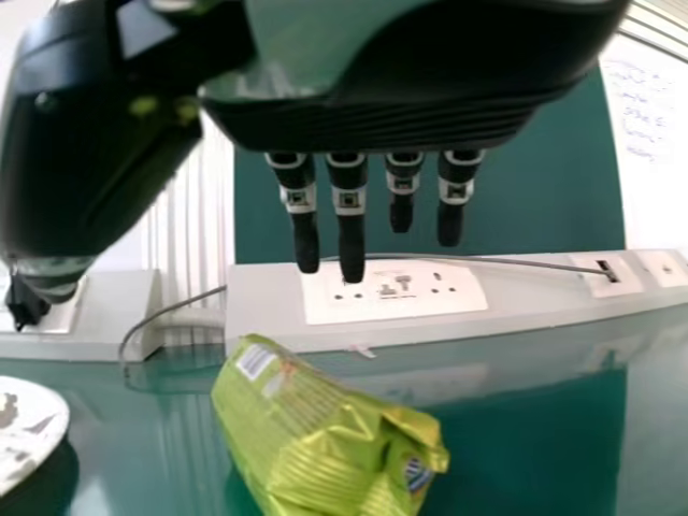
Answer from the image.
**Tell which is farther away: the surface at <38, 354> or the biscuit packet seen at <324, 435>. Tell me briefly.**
The surface at <38, 354>, by depth.

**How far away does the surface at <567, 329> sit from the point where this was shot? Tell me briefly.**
19.3 in, roughly.

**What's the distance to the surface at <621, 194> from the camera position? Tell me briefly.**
Around 27.0 in.

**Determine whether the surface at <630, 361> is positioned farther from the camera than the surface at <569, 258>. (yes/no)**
No

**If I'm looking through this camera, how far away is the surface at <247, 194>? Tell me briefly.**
About 21.2 in.

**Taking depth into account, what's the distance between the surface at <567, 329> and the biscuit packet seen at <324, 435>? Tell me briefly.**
It comes to 18.8 in.

